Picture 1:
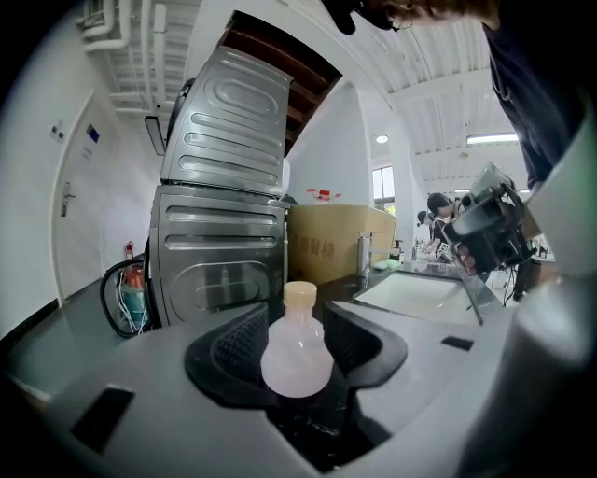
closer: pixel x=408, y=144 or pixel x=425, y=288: Pixel x=425, y=288
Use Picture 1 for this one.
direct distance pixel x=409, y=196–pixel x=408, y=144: 0.806 m
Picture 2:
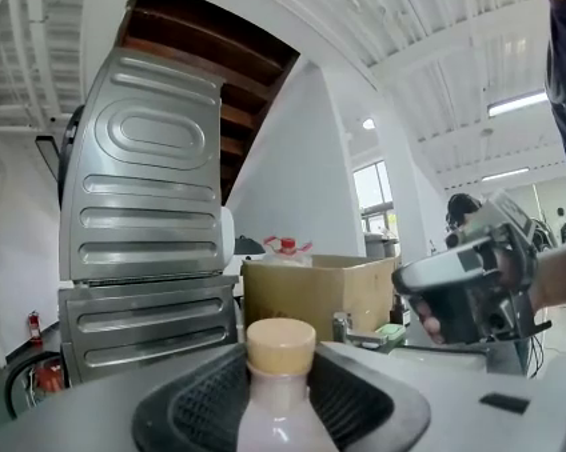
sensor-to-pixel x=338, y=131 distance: 1.297 m
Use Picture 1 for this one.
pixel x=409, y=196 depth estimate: 1.475 m
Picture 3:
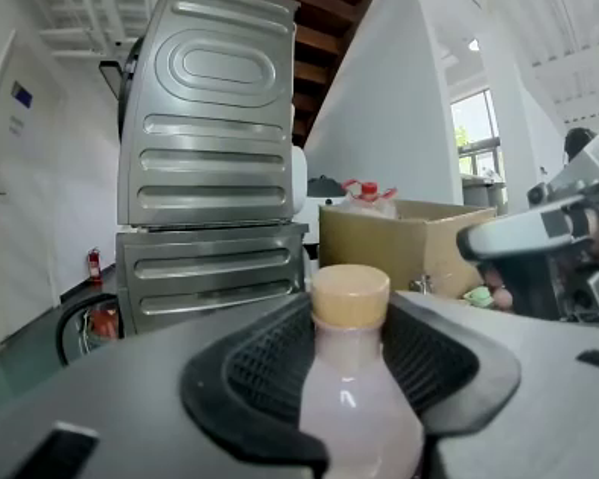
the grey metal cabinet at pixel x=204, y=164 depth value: 0.585 m
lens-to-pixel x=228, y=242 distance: 0.633 m
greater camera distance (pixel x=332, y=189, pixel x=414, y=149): Pixel x=332, y=189
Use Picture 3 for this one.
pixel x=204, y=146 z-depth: 0.578 m
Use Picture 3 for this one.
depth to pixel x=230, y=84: 0.572 m
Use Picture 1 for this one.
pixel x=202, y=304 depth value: 0.422 m
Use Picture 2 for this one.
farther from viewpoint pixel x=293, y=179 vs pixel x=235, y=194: Pixel x=235, y=194
